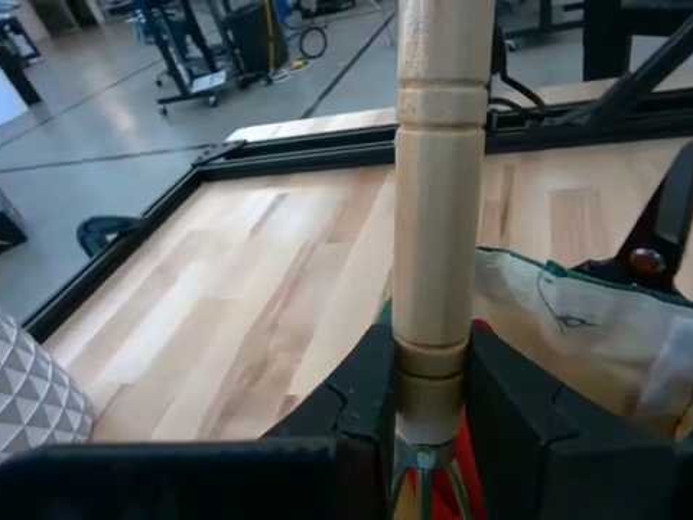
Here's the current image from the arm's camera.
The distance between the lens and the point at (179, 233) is 56.0 centimeters.
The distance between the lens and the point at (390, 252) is 42.2 centimeters.
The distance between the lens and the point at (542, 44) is 343.2 centimeters.
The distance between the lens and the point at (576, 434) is 5.8 centimeters.
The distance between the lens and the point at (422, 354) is 9.3 centimeters.
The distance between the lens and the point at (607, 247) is 34.9 centimeters.
